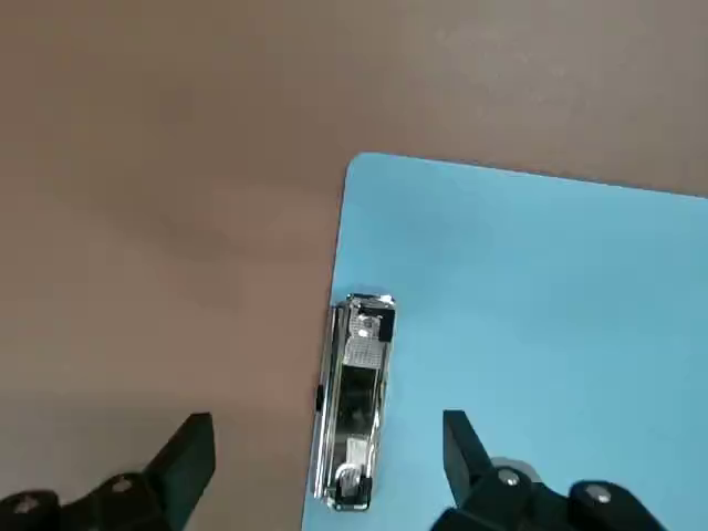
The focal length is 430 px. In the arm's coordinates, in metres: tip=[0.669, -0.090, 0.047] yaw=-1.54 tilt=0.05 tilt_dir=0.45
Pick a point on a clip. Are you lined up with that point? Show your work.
Clip: at (357, 402)
Going straight down, the gripper lands at: (338, 384)
Error right in the picture ≈ 0.009 m
Error up in the picture ≈ -0.008 m
Picture right, in the arm's axes = (cos(yaw), sin(yaw)) = (cos(-1.54), sin(-1.54)) = (0.031, -1.000)
Picture up, in the arm's axes = (-sin(yaw), cos(yaw)) = (1.000, 0.031)
Move = error right × picture right + error up × picture up = 0.009 × (0.031, -1.000) + (-0.008) × (1.000, 0.031) = (-0.008, -0.009) m
New position = tip + move = (0.669, -0.090) + (-0.008, -0.009) = (0.661, -0.099) m
Length of the move = √((-0.008)² + (-0.009)²) = 0.012 m
Lined up (within 0.02 m)? 0.012 < 0.02, so yes
